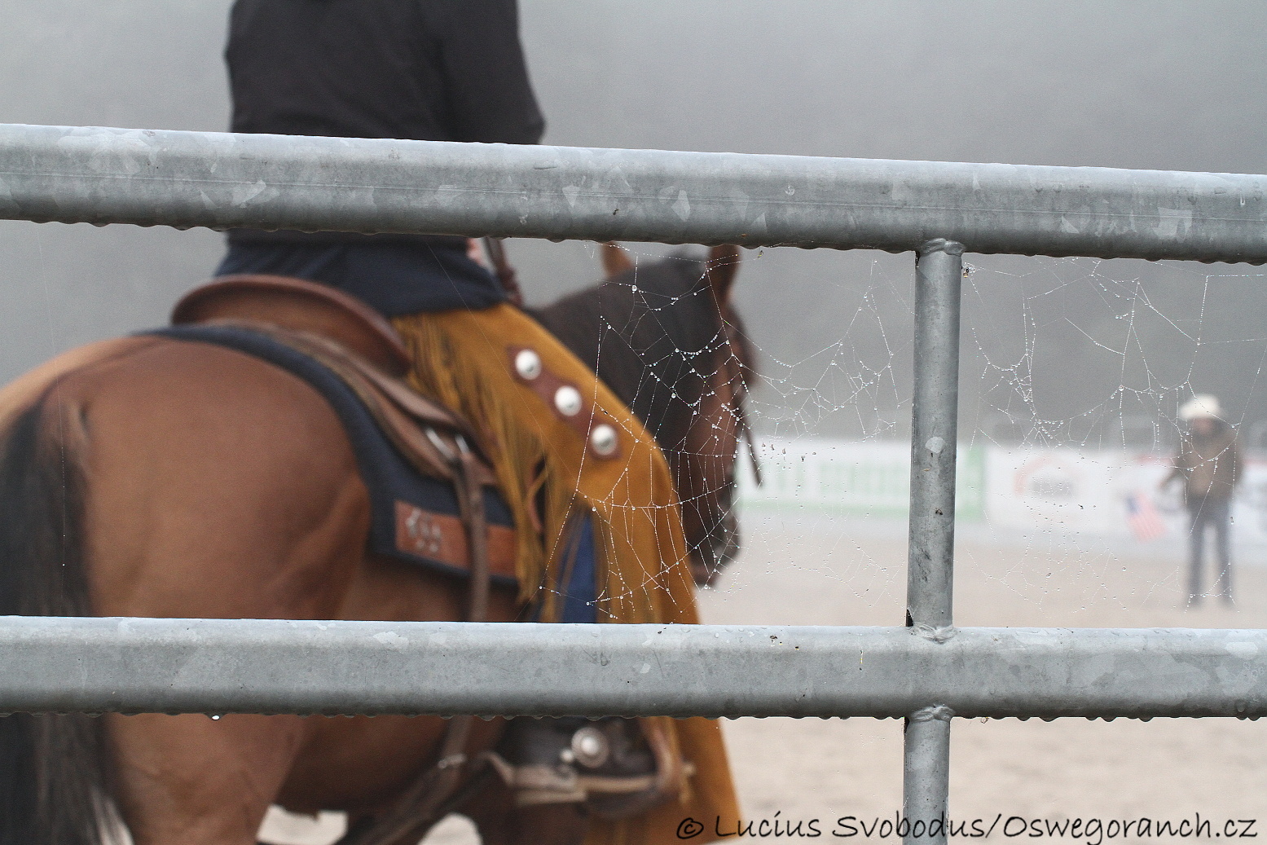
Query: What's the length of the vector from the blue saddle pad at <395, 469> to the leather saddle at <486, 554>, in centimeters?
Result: approximately 21.4 cm
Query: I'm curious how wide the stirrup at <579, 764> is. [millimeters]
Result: approximately 141 mm
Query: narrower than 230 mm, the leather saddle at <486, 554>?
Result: no
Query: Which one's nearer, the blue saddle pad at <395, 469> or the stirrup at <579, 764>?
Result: the blue saddle pad
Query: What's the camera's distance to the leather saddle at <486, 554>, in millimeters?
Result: approximately 2039 mm
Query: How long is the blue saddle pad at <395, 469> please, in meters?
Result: approximately 0.736 m
